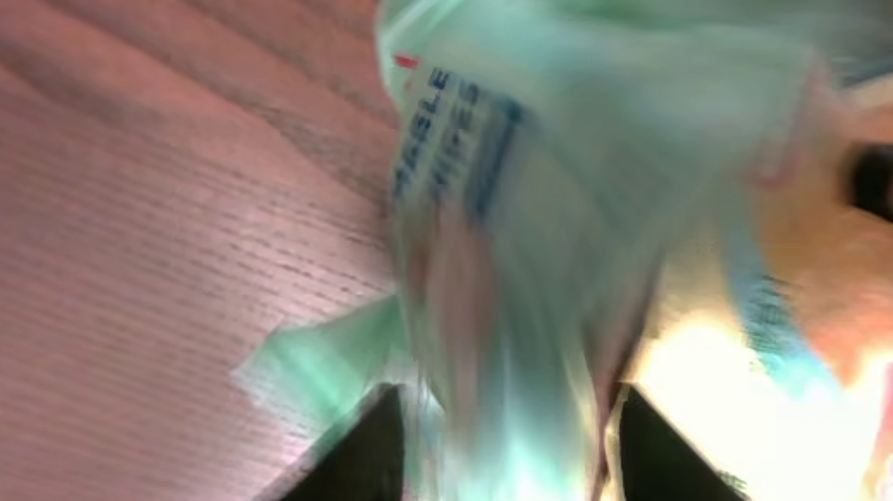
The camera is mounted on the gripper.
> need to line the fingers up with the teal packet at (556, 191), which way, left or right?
right
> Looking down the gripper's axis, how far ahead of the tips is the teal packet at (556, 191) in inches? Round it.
1 in
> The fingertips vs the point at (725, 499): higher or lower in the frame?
higher
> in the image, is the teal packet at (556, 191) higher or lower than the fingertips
higher
